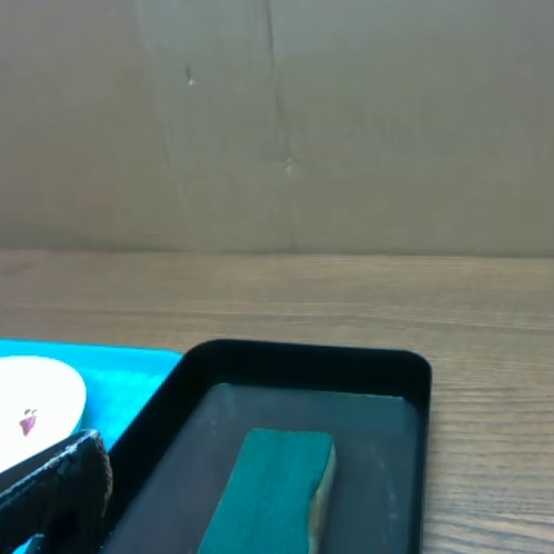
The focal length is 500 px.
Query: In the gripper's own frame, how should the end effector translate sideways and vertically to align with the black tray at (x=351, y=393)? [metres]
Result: right by 0.004 m, down by 0.173 m
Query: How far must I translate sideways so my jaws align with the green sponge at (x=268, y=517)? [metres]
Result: left by 0.041 m
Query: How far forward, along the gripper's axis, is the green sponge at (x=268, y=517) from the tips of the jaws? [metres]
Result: 0.112 m
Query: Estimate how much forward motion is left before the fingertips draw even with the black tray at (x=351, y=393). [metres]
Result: 0.243 m
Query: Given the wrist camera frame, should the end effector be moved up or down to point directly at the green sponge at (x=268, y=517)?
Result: down
